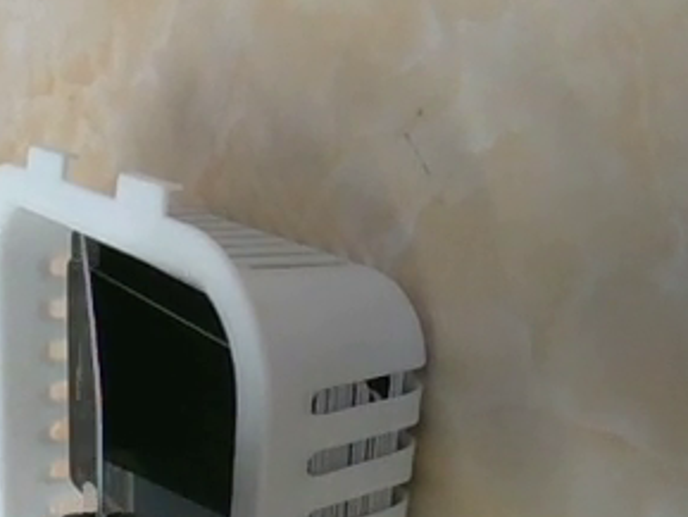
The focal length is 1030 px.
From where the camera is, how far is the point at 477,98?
0.514ft

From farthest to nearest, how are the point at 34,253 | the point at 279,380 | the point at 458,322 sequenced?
the point at 34,253, the point at 458,322, the point at 279,380

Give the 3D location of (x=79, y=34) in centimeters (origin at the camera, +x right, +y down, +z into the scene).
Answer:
(-6.5, -5.5, 25.2)

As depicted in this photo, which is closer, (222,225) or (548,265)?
(548,265)

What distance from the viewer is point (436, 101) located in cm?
16.3

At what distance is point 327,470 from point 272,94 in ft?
0.250

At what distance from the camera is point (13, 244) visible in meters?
0.197

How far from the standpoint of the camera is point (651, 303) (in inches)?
5.42

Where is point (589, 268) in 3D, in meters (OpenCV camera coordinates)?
(0.031, 0.002, 0.145)

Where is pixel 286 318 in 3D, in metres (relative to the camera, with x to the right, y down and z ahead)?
(-0.008, 0.008, 0.138)

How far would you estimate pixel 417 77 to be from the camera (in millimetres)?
166

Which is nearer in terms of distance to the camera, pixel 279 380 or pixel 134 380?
pixel 279 380

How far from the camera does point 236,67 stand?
20.2 cm

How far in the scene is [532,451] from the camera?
15.4 cm

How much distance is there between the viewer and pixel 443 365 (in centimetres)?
16.6

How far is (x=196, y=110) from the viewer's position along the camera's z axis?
215mm

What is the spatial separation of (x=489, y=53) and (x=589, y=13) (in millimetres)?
17

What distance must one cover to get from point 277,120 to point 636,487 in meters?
0.091

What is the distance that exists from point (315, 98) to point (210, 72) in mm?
34

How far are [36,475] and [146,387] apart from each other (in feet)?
0.187

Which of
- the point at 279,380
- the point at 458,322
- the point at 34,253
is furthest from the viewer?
the point at 34,253

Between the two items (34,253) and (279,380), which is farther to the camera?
(34,253)

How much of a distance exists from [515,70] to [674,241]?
0.033m
